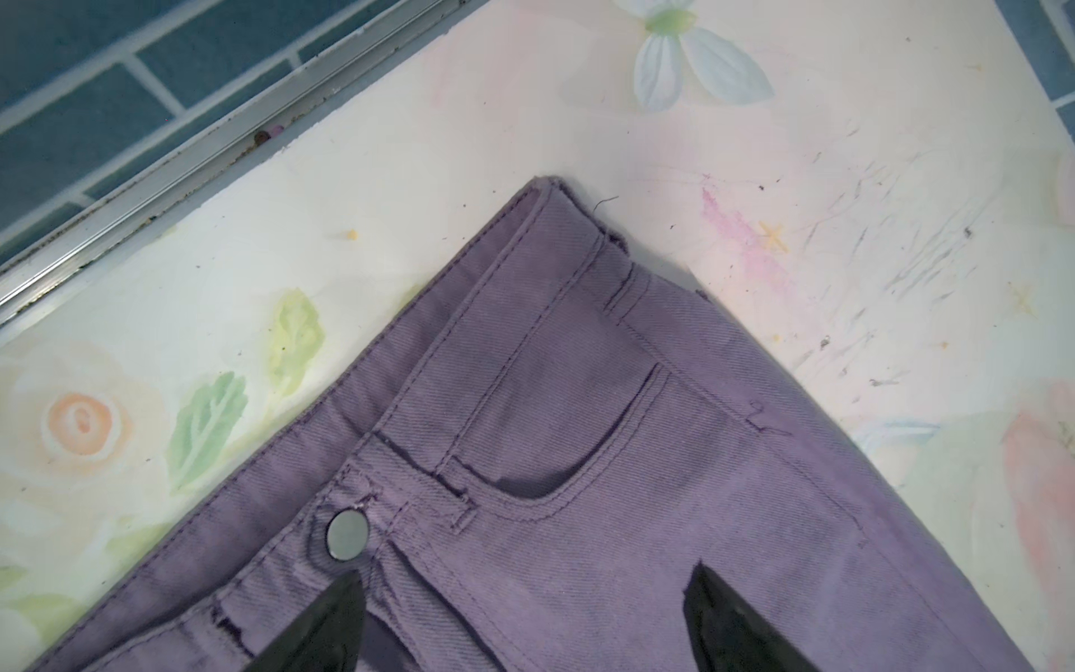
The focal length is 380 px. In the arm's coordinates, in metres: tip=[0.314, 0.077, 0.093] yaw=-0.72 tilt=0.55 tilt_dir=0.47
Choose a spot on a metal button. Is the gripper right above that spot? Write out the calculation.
Metal button: pixel (347, 535)
Going straight down, the gripper lands at: (479, 491)
Offset right in the picture ≈ -0.057 m
Offset up in the picture ≈ -0.014 m
Picture right, in the arm's axes = (cos(yaw), sin(yaw)) = (cos(-0.72), sin(-0.72)) = (0.752, -0.659)
Picture up, in the arm's axes = (-sin(yaw), cos(yaw)) = (0.659, 0.752)
Move = offset right × picture right + offset up × picture up = -0.057 × (0.752, -0.659) + (-0.014) × (0.659, 0.752) = (-0.052, 0.027) m
Target = tip + move = (0.314, 0.077) + (-0.052, 0.027) = (0.262, 0.104) m
Length of the move = √((-0.052)² + 0.027²) = 0.059 m
Lined up (within 0.02 m)? 0.059 ≥ 0.02, so no
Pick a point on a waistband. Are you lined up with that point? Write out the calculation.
Waistband: pixel (443, 373)
Going straight down, the gripper lands at: (479, 491)
Offset right in the picture ≈ -0.017 m
Offset up in the picture ≈ 0.051 m
Picture right, in the arm's axes = (cos(yaw), sin(yaw)) = (cos(-0.72), sin(-0.72)) = (0.752, -0.659)
Picture up, in the arm's axes = (-sin(yaw), cos(yaw)) = (0.659, 0.752)
Move = offset right × picture right + offset up × picture up = -0.017 × (0.752, -0.659) + 0.051 × (0.659, 0.752) = (0.021, 0.050) m
Target = tip + move = (0.314, 0.077) + (0.021, 0.050) = (0.335, 0.127) m
Length of the move = √(0.021² + 0.050²) = 0.054 m
Lined up (within 0.02 m)? 0.054 ≥ 0.02, so no
